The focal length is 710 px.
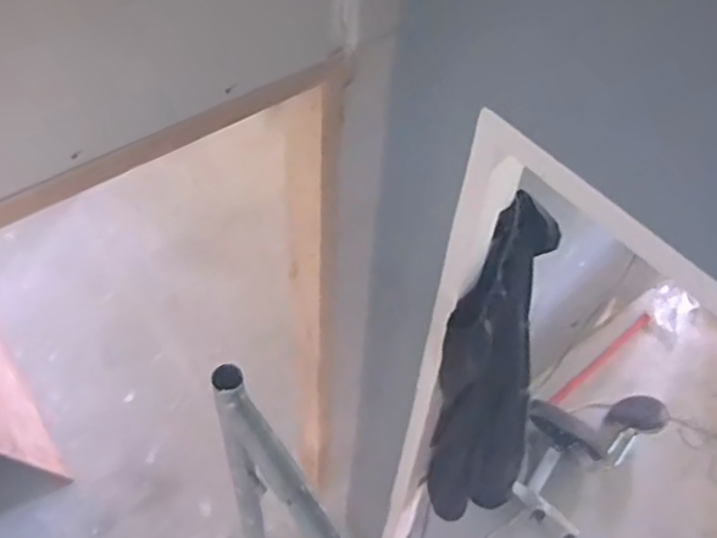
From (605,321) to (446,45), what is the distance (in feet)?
6.967

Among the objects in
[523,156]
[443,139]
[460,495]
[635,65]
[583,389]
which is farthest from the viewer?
[583,389]

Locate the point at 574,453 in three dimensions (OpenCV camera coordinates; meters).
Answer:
(0.760, 0.644, 2.522)

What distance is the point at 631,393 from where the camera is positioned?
275.5 cm

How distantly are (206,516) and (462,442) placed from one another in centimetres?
135.0

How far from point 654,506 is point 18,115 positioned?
2422mm

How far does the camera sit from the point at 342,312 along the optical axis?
1422 millimetres

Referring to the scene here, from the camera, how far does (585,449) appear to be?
2.524m

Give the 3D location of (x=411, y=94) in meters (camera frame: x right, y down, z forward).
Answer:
(0.076, -0.249, 0.999)

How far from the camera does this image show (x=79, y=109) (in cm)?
80.1

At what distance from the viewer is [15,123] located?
2.534 feet

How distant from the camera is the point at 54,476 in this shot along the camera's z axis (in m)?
2.507

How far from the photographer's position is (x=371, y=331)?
156.4 centimetres

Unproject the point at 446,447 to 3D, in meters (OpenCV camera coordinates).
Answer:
(0.201, 0.403, 1.633)

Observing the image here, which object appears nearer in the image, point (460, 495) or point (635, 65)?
point (635, 65)

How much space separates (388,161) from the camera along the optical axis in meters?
1.099

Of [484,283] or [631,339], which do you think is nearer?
[484,283]

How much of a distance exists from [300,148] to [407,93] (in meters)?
0.186

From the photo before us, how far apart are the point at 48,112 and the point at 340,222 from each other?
20.50 inches

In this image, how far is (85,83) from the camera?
789 mm

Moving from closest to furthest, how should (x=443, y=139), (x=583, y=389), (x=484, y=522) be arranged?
1. (x=443, y=139)
2. (x=484, y=522)
3. (x=583, y=389)

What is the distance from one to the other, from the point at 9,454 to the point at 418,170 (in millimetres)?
1871

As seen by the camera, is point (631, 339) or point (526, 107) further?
point (631, 339)
